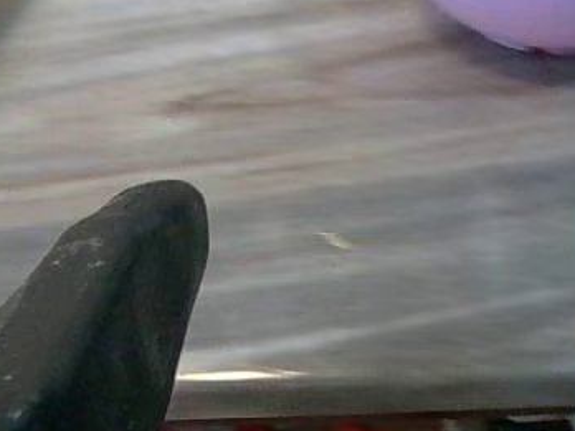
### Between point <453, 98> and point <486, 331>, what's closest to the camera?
Point <486, 331>

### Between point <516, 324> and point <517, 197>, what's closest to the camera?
Point <516, 324>

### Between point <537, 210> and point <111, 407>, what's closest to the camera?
Point <111, 407>

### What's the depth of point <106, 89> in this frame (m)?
Approximately 0.270 m

